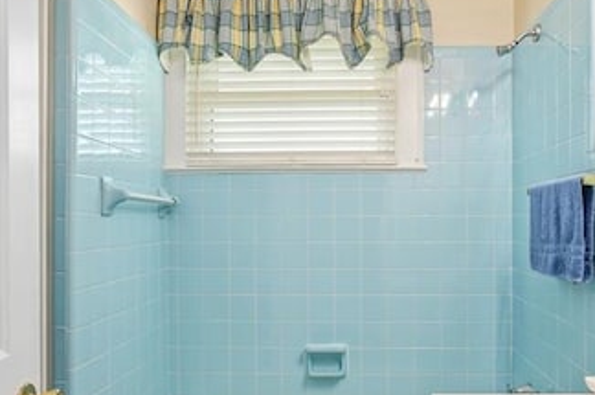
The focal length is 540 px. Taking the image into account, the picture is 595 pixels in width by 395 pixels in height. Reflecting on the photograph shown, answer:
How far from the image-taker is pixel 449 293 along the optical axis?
2.30 meters

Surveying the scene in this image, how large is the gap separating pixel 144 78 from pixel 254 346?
3.95ft

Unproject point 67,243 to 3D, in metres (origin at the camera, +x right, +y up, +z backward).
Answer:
(-0.68, -0.14, -1.66)

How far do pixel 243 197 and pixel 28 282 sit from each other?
152 centimetres

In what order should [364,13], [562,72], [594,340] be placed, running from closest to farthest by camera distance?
[594,340] → [562,72] → [364,13]

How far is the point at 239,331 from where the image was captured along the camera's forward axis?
2.38 meters

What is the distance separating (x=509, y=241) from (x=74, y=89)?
176 cm

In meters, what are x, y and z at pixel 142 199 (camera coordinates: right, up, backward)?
(-0.54, -0.01, -1.95)

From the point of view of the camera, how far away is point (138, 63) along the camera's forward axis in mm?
2160

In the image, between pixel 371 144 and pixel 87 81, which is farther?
pixel 371 144

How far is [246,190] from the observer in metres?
2.40

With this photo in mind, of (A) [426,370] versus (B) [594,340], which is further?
(A) [426,370]

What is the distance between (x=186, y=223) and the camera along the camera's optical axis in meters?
2.42

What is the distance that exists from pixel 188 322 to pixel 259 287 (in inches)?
13.8

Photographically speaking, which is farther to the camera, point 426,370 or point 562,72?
point 426,370

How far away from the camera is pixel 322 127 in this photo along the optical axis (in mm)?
2395

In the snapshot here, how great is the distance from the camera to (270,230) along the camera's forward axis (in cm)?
239

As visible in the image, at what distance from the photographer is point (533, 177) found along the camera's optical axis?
6.62ft

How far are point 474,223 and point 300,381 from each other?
102 centimetres

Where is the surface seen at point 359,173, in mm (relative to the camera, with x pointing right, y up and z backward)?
(275, 102, -2363)

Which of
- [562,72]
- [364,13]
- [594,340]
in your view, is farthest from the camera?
[364,13]

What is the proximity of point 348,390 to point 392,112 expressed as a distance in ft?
4.02

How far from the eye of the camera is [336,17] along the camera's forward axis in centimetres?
227
